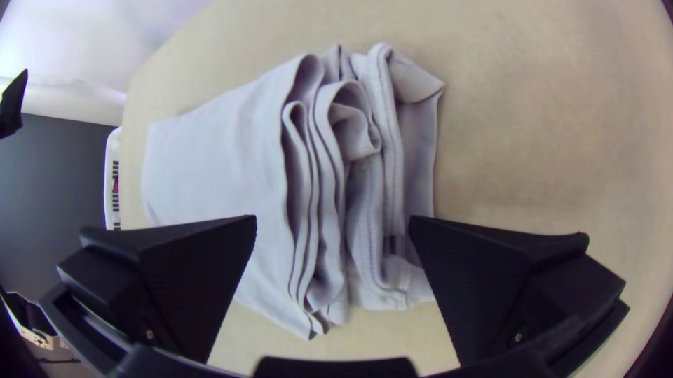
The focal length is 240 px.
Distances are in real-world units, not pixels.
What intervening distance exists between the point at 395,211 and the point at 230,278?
3.08 inches

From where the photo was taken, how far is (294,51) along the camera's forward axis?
0.187 meters

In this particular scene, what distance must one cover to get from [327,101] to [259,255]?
3.95 inches

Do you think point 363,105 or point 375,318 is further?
point 375,318

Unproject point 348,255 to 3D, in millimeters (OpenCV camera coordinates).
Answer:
(6, 50, 120)

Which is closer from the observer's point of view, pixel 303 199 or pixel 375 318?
pixel 303 199

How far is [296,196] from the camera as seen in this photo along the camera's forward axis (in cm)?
11.1

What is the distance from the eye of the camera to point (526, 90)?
107 mm

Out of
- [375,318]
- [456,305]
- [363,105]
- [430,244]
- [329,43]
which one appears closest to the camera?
[456,305]

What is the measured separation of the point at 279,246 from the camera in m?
0.122

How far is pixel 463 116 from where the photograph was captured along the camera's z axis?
12.7 centimetres

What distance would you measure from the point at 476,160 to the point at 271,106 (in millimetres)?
116

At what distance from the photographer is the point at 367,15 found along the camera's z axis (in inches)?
6.21

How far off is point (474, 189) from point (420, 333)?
0.105 meters

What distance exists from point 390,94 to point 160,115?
0.386 metres

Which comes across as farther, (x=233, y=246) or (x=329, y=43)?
(x=329, y=43)

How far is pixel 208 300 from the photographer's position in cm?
6.1

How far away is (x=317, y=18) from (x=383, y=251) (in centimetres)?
18.3

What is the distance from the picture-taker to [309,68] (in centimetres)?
11.0

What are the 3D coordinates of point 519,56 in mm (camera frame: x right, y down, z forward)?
(115, -66, 109)

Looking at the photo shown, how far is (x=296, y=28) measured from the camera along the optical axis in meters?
0.188

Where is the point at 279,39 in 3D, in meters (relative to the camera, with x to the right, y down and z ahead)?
(-0.053, -0.111, 0.196)

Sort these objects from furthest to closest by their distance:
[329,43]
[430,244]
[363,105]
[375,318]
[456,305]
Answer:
[329,43]
[375,318]
[363,105]
[430,244]
[456,305]
